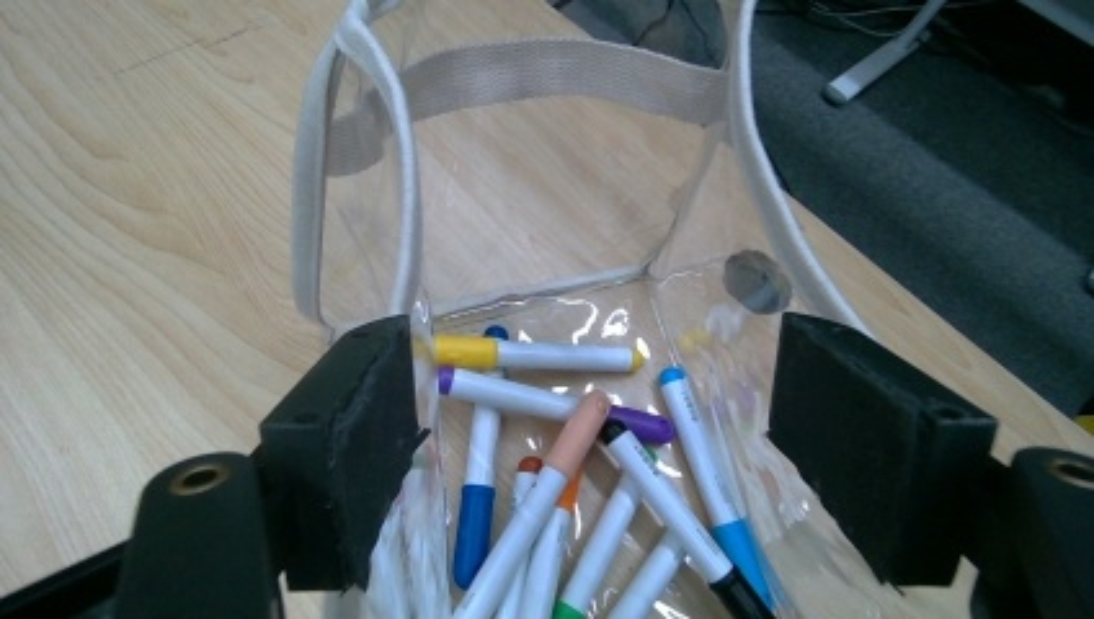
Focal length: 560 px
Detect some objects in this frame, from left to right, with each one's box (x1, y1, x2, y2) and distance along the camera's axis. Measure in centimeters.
clear plastic bag: [294, 0, 931, 616]; 38.3 cm
yellow marker: [436, 335, 645, 371]; 28.9 cm
purple marker: [439, 366, 676, 444]; 29.3 cm
light blue marker: [452, 325, 508, 588]; 27.4 cm
orange marker: [521, 472, 581, 619]; 25.8 cm
black marker: [599, 420, 774, 619]; 26.2 cm
light blue marker: [658, 366, 774, 609]; 28.3 cm

